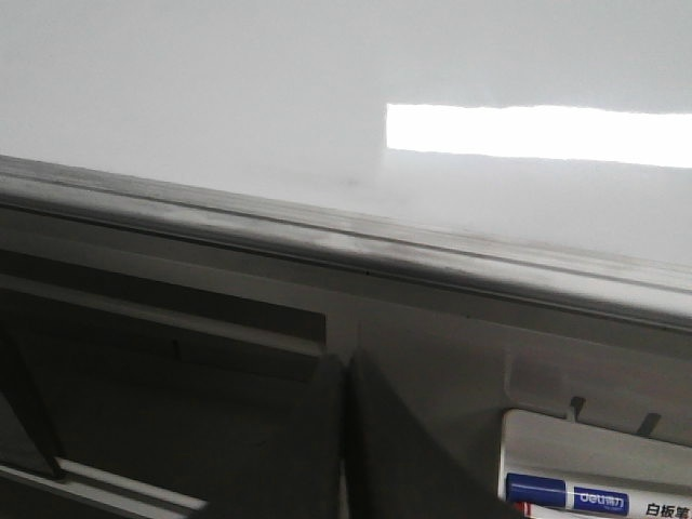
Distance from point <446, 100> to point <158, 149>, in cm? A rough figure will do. About 13 cm
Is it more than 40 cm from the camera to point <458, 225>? Nope
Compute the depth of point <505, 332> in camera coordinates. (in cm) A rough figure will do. About 23 cm
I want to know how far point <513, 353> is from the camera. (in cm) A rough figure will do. About 25 cm
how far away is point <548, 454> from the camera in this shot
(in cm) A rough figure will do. About 31 cm
